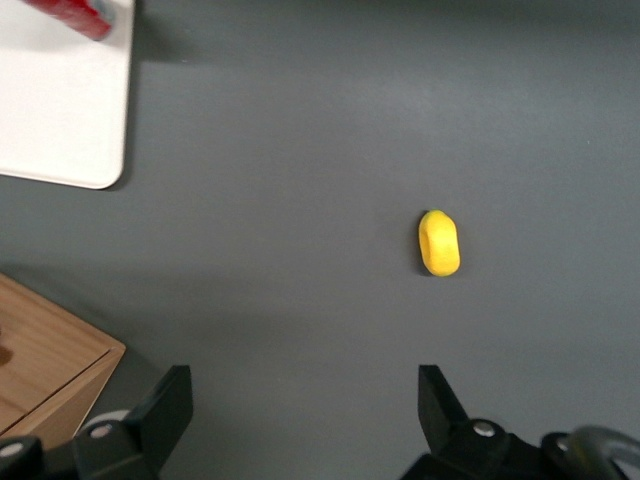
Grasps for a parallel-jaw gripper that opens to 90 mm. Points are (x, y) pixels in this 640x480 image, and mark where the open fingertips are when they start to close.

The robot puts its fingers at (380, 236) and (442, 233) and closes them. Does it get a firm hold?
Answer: No

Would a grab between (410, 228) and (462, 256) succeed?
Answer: Yes

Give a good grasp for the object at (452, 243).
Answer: [[412, 246], [458, 237]]

